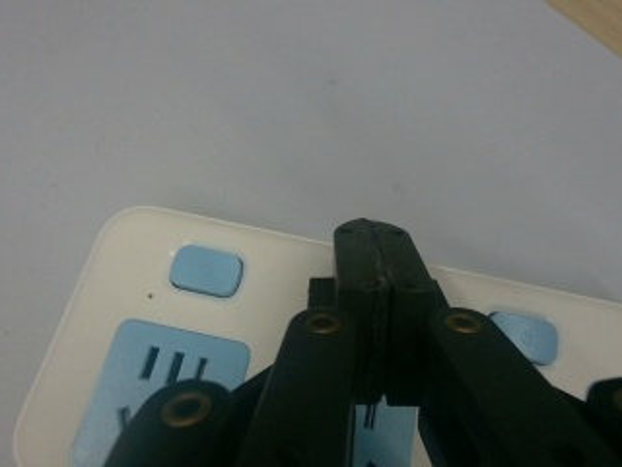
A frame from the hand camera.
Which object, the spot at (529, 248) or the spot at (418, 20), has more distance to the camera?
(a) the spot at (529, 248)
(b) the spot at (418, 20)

(b)

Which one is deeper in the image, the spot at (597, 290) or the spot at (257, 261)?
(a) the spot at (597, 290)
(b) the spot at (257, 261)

(a)

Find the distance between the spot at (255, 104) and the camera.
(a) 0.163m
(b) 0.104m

(a)

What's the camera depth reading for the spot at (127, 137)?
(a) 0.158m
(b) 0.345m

(a)

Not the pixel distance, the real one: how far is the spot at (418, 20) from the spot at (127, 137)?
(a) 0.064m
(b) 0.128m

(b)

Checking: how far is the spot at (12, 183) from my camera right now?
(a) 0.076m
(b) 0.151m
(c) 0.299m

(b)

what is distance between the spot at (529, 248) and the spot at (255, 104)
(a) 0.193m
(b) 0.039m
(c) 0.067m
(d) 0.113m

(d)

